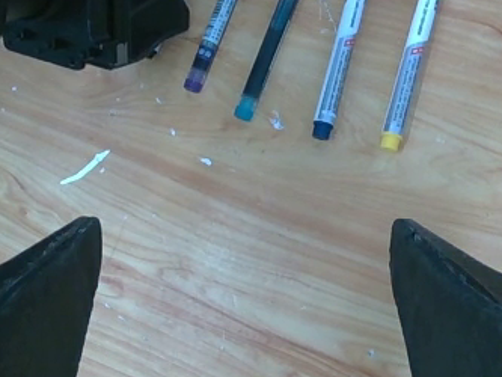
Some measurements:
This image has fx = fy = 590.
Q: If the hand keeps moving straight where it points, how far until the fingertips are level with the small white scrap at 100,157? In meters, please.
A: 0.132 m
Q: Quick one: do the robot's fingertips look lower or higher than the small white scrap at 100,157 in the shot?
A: lower
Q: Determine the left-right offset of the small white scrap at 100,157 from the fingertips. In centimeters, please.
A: 7.8 cm to the left
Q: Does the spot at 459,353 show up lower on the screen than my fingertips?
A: yes
